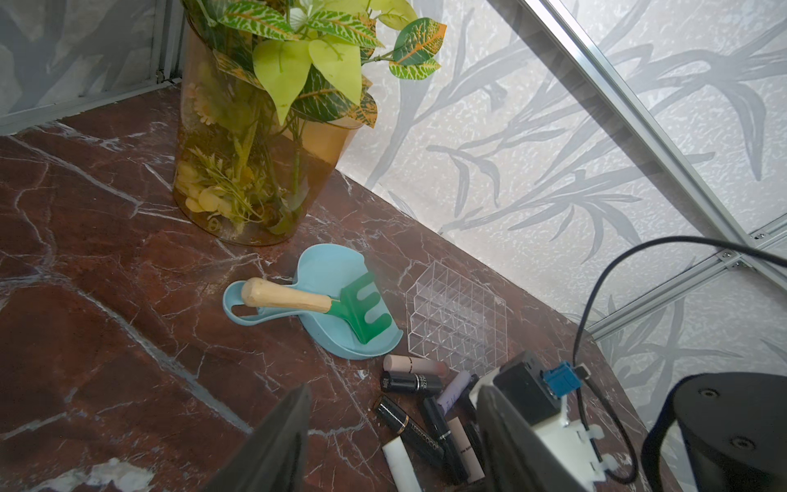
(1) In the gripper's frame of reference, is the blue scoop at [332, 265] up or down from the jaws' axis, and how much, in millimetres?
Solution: It's 100mm down in the gripper's frame.
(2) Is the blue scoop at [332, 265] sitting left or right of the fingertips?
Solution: Easy: left.
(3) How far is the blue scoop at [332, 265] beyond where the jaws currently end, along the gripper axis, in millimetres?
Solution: 252mm from the fingertips.
